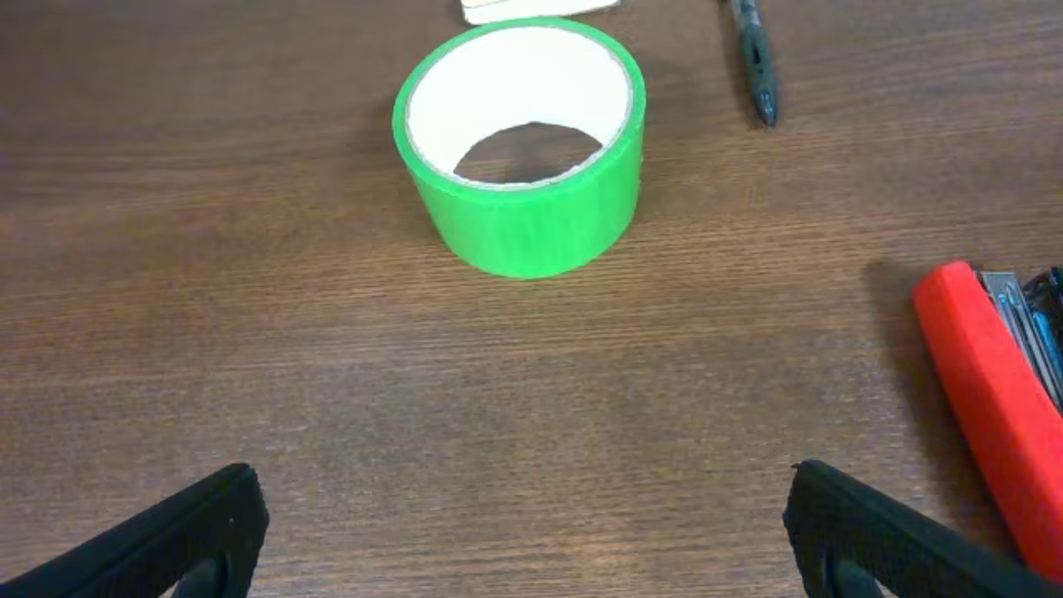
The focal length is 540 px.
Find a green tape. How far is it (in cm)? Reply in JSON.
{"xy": [525, 72], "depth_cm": 22.3}
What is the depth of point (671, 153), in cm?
23.2
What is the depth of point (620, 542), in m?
0.165
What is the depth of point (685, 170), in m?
0.227
